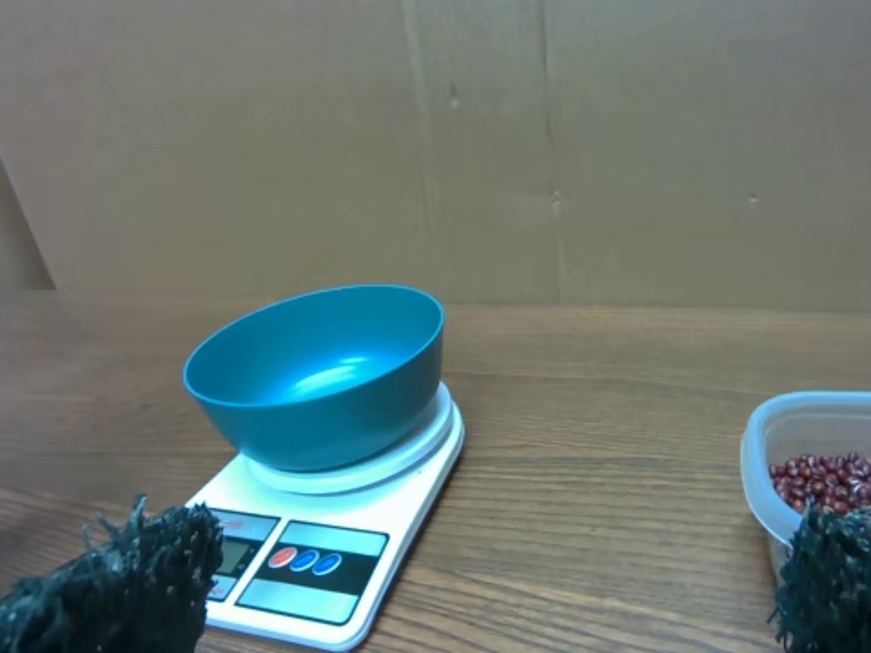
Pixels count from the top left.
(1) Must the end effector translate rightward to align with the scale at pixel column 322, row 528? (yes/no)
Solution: no
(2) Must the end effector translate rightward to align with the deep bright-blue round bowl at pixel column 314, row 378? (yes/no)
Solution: no
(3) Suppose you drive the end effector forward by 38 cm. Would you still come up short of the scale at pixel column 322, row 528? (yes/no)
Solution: no
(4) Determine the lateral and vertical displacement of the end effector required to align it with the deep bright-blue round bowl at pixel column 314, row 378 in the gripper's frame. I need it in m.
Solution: left by 0.15 m, down by 0.16 m
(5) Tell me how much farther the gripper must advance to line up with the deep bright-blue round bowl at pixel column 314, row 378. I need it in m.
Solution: 0.32 m
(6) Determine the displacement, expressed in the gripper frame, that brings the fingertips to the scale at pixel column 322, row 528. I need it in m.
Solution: left by 0.11 m, down by 0.18 m, forward by 0.19 m
